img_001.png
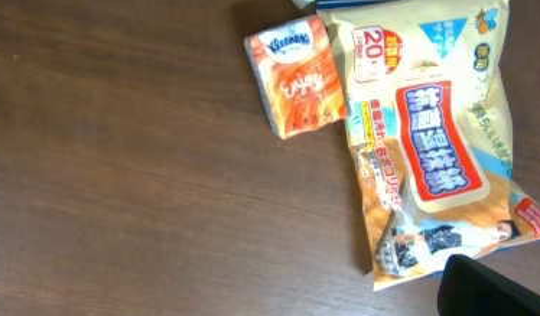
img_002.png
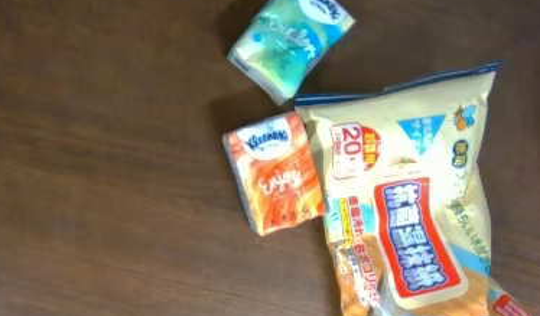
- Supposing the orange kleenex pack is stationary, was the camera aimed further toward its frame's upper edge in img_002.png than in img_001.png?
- Yes.
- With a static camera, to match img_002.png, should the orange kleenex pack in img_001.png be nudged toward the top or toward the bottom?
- Toward the bottom.
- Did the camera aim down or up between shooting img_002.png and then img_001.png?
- Down.
